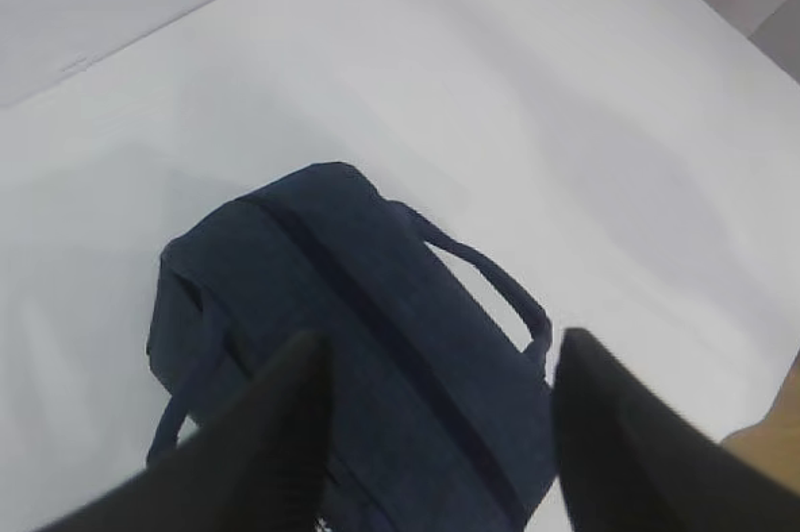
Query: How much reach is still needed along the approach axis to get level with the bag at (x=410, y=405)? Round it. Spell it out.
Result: Fourteen centimetres
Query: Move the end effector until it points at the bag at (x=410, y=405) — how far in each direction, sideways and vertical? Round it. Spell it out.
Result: Left one centimetre and down twelve centimetres
